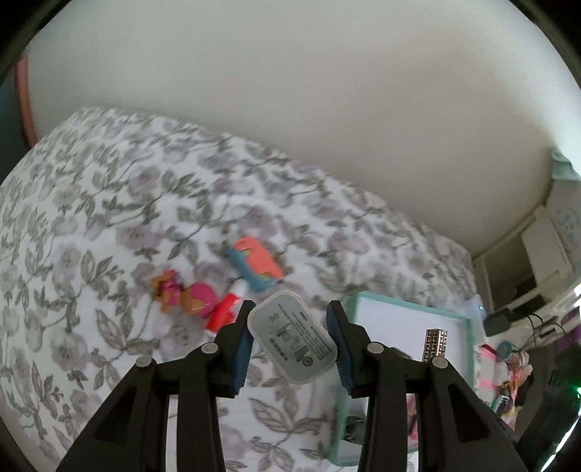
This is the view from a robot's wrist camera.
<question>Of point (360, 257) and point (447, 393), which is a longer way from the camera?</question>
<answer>Point (360, 257) lies farther out.</answer>
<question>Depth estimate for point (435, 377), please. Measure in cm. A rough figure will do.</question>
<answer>Roughly 5 cm from the viewpoint.</answer>
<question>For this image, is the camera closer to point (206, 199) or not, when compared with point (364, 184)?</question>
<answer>Yes</answer>
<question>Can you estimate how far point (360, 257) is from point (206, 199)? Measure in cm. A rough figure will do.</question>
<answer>Roughly 25 cm.</answer>
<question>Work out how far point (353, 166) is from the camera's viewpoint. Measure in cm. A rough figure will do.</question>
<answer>44 cm, roughly.</answer>
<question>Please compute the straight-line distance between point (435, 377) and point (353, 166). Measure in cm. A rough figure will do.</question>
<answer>Around 46 cm.</answer>
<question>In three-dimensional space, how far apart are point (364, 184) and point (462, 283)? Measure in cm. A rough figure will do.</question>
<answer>Roughly 34 cm.</answer>
